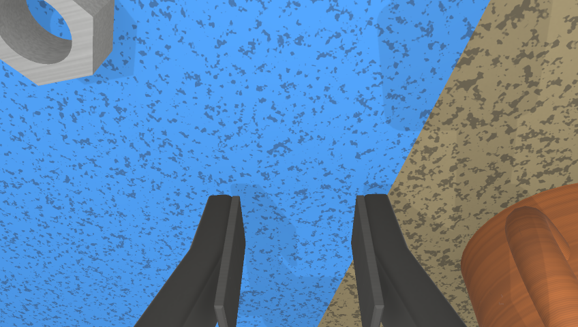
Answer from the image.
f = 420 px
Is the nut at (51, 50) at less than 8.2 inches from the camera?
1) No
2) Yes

2

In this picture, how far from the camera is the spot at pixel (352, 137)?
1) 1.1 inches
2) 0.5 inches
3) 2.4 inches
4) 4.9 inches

4

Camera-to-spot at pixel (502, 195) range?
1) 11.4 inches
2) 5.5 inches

2

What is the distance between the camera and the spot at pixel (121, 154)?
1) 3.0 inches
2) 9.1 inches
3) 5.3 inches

3

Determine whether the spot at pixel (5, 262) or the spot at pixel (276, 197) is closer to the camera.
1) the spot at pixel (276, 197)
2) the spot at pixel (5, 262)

1

